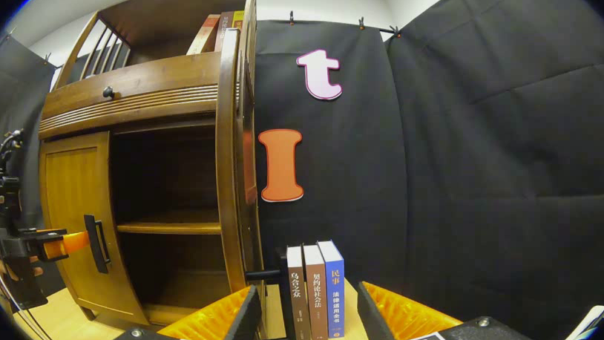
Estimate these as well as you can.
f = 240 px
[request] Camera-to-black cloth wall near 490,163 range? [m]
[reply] 0.607 m
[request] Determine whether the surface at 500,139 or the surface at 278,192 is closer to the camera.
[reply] the surface at 500,139
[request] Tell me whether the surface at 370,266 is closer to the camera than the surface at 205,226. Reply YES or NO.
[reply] NO
